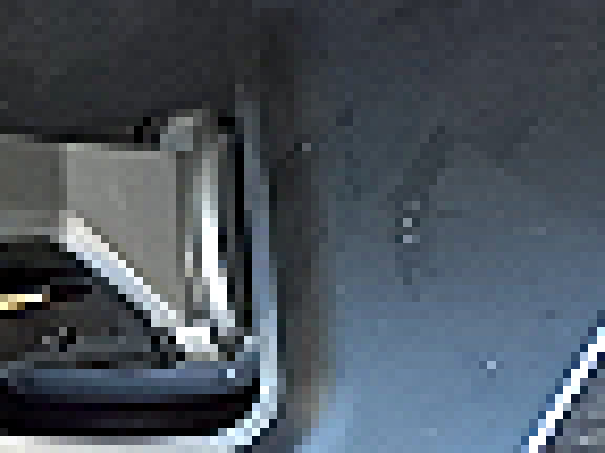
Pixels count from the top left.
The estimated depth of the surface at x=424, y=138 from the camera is sixteen inches.
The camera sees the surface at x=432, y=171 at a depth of fifteen inches.
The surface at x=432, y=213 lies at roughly fifteen inches from the camera.
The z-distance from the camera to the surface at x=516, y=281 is fifteen inches.
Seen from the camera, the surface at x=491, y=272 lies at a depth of fifteen inches.
